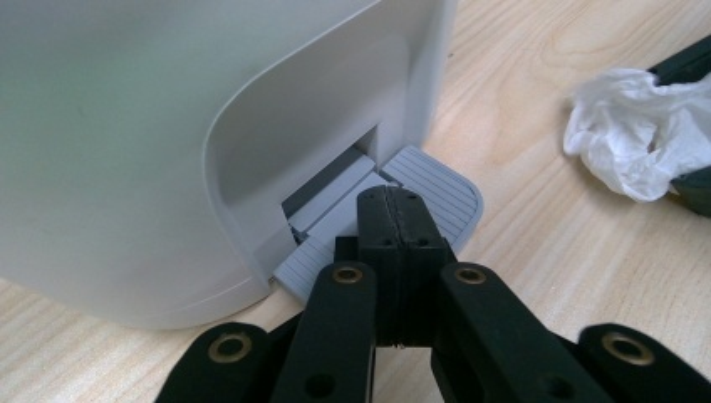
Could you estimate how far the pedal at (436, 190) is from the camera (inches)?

About 5in.

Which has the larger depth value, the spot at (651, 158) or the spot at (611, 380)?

The spot at (651, 158) lies farther out.

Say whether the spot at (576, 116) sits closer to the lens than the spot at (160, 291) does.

No

